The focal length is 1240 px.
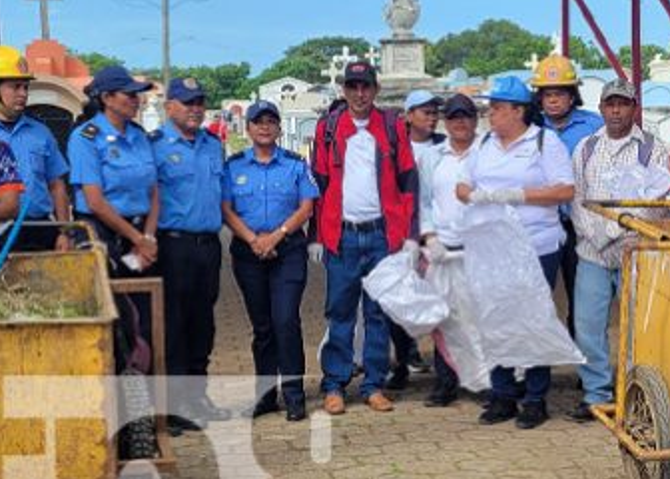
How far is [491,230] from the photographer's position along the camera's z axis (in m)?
6.66

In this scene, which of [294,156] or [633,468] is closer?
[633,468]

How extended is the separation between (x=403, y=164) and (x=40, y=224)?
2.16m

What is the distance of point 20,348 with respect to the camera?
4.28m

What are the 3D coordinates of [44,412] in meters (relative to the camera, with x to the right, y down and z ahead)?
(-1.01, 0.60, 4.29)

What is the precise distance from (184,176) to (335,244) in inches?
37.9

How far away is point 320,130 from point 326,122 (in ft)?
0.19

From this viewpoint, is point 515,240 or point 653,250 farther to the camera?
point 515,240

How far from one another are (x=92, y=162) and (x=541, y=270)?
243 cm

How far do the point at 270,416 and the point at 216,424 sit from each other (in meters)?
0.35

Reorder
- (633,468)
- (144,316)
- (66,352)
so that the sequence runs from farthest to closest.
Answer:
(144,316) > (633,468) > (66,352)

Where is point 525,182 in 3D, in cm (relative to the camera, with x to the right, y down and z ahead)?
(101, -30, 666)

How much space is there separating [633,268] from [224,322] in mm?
6102

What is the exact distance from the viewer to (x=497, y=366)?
6.76m

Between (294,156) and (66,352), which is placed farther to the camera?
(294,156)

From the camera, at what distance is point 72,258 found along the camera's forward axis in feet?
18.7

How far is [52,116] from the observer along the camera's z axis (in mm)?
20920

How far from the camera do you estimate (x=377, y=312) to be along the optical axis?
290 inches

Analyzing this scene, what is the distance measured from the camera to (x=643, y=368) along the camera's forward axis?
5262 mm

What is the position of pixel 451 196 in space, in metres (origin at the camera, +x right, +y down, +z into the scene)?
(0.67, -0.24, 7.18)

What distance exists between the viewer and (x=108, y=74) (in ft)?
21.7

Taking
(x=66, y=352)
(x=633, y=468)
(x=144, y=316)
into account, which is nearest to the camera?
(x=66, y=352)

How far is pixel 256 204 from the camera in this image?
7.00 m
